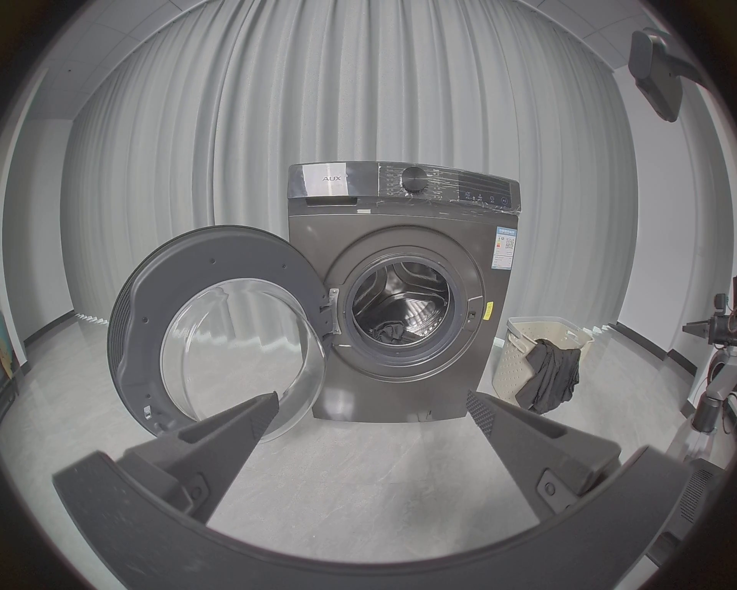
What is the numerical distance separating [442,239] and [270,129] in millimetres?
1007

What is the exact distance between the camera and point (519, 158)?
828mm

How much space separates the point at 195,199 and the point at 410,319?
130.6 centimetres

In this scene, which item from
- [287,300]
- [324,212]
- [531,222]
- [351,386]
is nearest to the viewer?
[287,300]

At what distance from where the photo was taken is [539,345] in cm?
55.3

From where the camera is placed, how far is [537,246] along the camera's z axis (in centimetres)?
102.2

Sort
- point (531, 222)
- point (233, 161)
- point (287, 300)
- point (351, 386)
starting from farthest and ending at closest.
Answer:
point (531, 222)
point (233, 161)
point (351, 386)
point (287, 300)

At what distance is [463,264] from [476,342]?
249 mm

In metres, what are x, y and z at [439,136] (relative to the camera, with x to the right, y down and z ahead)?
(0.349, -0.773, 0.790)

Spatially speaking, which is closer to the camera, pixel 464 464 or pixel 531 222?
pixel 464 464

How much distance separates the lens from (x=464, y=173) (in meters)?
0.410

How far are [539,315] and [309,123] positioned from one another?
5.894 feet

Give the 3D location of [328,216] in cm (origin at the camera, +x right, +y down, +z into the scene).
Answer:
(-9.2, -18.2, 44.9)

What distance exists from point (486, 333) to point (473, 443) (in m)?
0.429

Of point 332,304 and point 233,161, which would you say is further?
point 233,161

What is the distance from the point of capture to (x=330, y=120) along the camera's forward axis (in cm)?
78.3

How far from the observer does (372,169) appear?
41.3 centimetres

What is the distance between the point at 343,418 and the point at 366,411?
0.098 metres

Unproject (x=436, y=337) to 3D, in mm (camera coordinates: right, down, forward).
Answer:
(211, 136, 593)

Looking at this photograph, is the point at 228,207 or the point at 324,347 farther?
the point at 228,207

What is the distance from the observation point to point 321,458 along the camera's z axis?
53.8 centimetres

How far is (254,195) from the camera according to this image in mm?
900

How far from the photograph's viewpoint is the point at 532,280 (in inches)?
42.78
